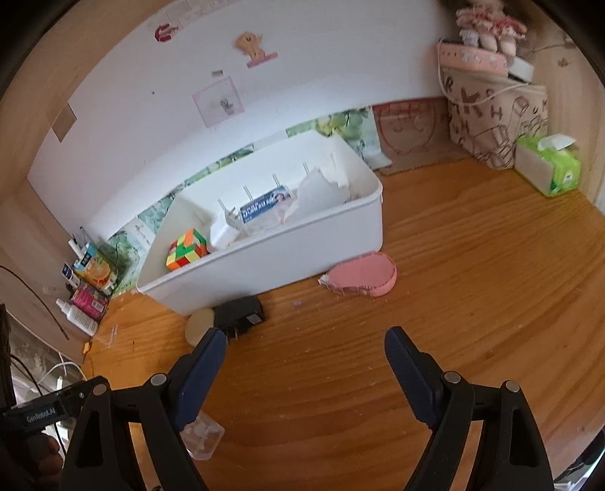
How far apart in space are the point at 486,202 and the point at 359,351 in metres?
0.271

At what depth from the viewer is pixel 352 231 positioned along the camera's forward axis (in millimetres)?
222

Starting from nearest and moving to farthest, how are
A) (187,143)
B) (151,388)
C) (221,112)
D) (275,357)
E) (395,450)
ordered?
(151,388) → (395,450) → (275,357) → (221,112) → (187,143)

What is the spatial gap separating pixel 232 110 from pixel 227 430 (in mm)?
447

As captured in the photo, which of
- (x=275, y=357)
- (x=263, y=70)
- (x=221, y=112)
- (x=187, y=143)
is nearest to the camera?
(x=275, y=357)

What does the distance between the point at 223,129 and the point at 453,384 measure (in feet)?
1.421

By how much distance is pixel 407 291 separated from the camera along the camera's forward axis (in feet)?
0.727

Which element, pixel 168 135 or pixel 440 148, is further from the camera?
pixel 440 148

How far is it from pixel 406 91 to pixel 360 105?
98 millimetres

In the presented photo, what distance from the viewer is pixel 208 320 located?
0.265m

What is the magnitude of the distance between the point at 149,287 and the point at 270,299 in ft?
0.497

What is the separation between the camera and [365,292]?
0.746 feet

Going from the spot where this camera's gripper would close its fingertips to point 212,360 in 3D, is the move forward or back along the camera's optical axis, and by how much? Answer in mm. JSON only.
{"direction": "back", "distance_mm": 30}

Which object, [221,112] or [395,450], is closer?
[395,450]

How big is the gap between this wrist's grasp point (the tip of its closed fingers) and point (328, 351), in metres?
0.096

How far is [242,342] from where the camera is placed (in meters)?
0.249

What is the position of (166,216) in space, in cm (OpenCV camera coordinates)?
(-24.2, -8.7, 34.7)

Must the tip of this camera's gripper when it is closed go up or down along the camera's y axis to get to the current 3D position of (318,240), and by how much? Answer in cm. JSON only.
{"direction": "up", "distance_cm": 6.2}

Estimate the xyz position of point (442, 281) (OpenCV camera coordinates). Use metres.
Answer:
(0.140, 0.015, 0.212)

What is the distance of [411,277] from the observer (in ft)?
0.750

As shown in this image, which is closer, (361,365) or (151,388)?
(151,388)

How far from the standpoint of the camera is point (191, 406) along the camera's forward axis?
0.073 metres

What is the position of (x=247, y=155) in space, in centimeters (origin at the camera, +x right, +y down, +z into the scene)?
(-10.5, -19.7, 37.1)

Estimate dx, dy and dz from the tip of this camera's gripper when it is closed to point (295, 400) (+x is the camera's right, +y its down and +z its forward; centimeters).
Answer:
(-1.1, 8.6, 6.1)

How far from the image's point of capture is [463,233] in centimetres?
23.6

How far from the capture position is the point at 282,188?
35.7 centimetres

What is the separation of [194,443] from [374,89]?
1.869 feet
